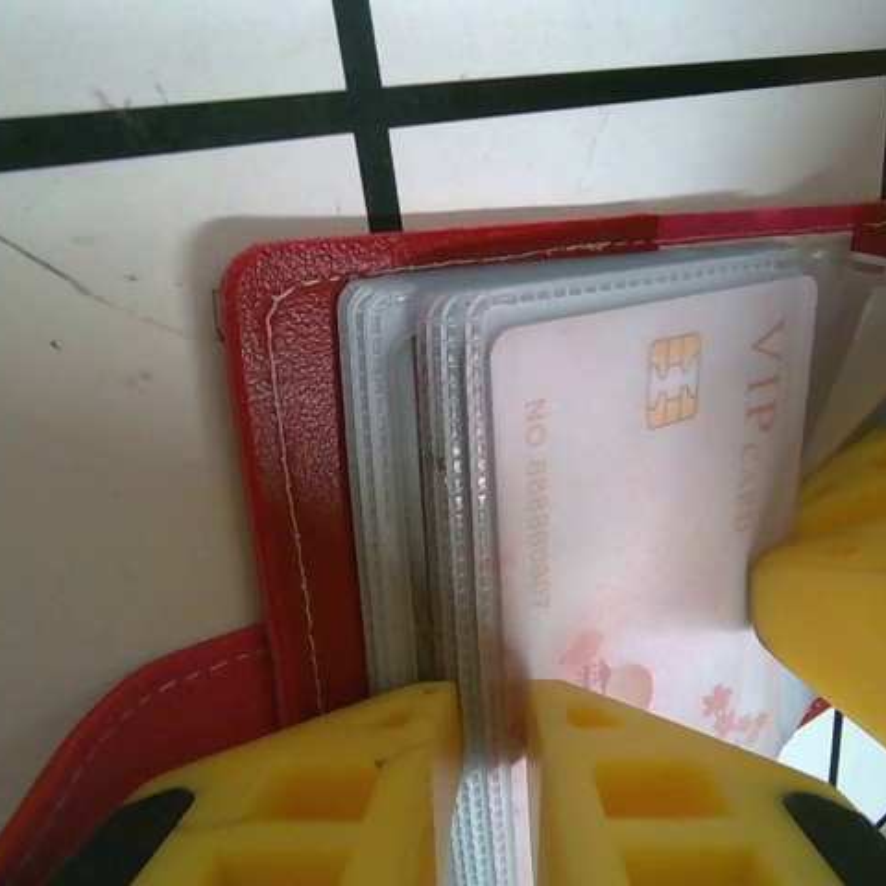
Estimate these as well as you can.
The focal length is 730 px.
Question: right shift needed to reach the pale credit card? True or false?
Answer: true

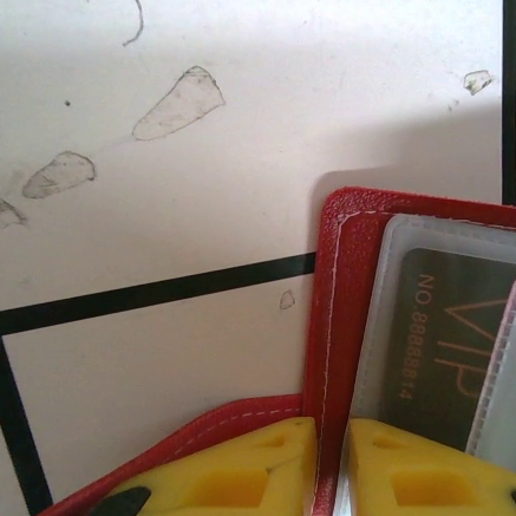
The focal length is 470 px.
Question: right shift needed to reach the dark grey credit card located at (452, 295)? True or false?
Answer: true

